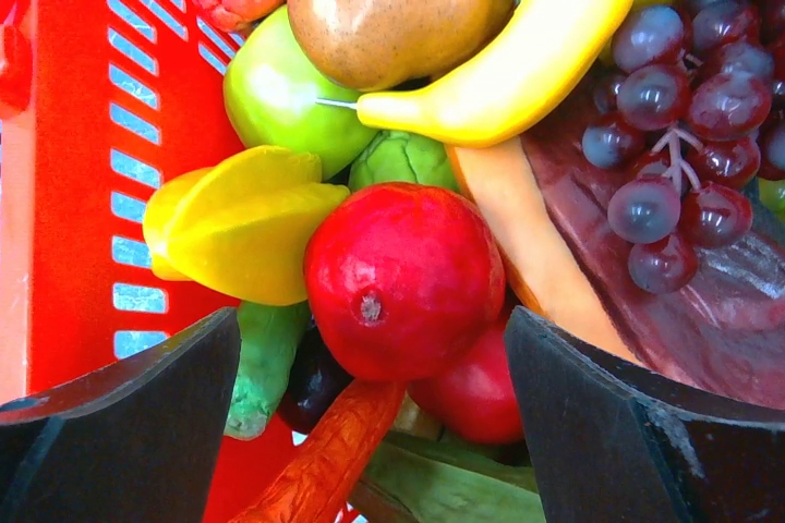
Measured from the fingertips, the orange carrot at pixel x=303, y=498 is 6 cm away.
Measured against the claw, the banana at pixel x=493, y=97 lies right.
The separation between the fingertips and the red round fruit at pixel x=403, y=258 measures 2 cm.
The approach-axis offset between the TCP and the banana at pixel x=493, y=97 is 6 cm.
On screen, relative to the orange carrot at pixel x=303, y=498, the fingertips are higher.
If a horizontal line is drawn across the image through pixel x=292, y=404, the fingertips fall above it.
